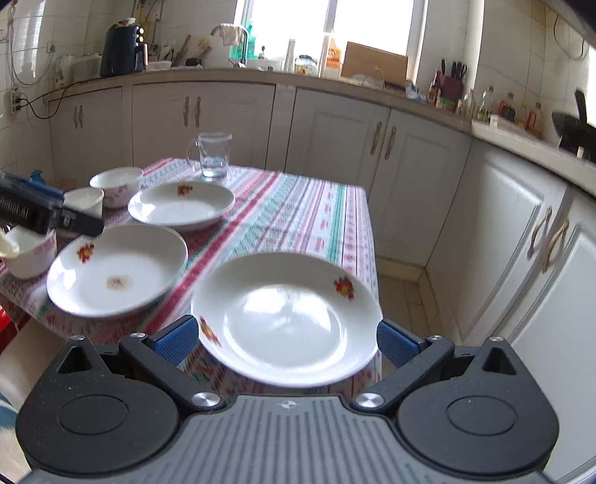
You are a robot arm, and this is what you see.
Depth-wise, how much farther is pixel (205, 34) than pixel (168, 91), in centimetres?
19.4cm
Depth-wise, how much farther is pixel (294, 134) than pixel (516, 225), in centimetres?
48.5cm
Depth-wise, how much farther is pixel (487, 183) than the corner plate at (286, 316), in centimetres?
47.7cm
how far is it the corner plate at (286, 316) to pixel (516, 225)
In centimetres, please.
70.1cm
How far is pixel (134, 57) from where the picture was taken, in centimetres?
99.0cm
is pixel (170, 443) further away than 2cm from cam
Yes
